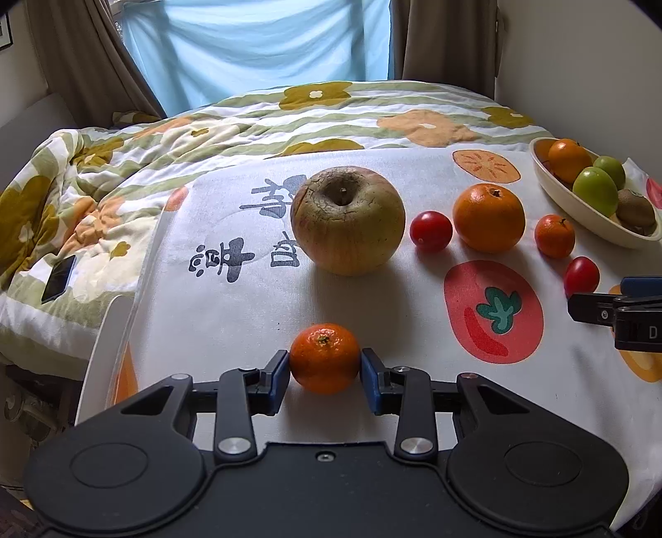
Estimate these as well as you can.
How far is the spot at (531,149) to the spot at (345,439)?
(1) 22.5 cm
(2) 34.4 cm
(2) 34.4 cm
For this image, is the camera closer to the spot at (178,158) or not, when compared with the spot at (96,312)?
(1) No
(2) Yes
(1) No
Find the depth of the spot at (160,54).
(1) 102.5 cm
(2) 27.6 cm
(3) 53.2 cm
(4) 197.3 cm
(1) 102.5 cm
